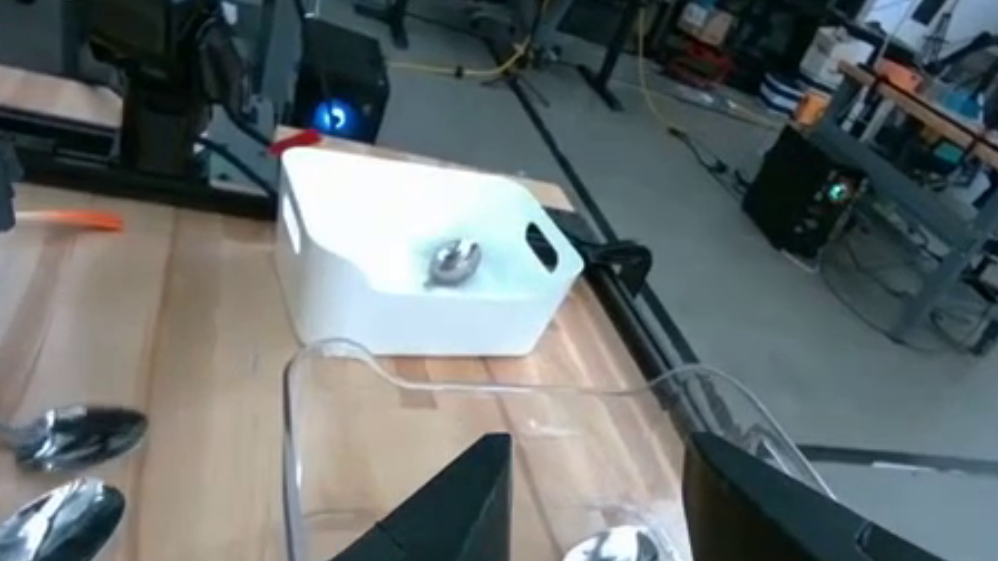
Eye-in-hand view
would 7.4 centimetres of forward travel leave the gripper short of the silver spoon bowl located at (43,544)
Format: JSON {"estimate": true}
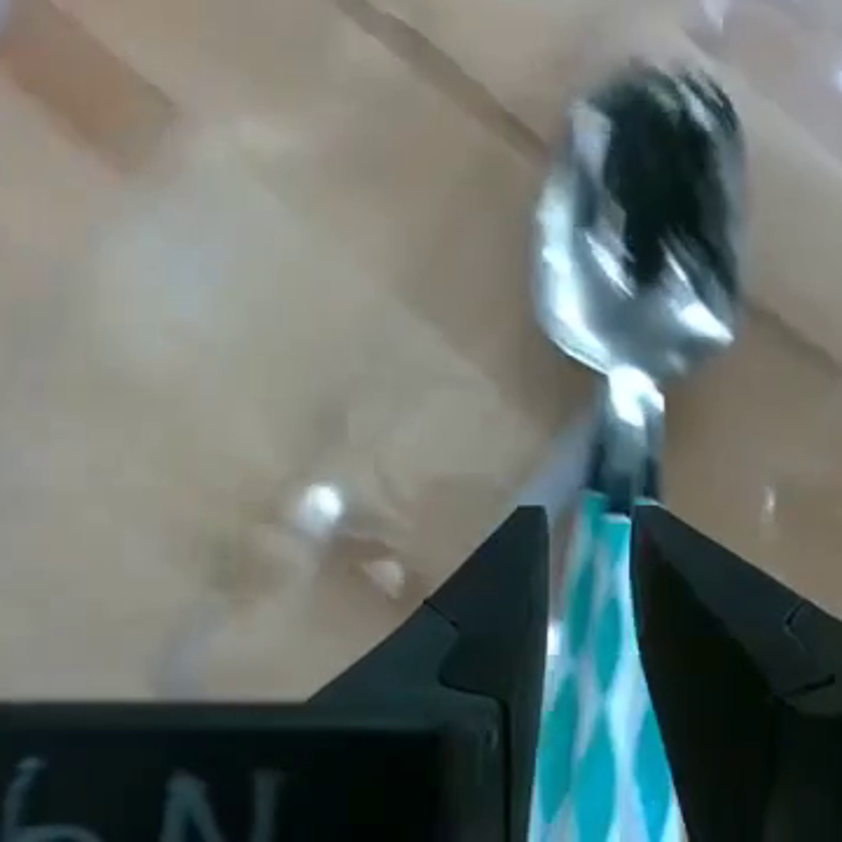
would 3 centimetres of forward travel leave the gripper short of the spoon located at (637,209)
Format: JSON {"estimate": true}
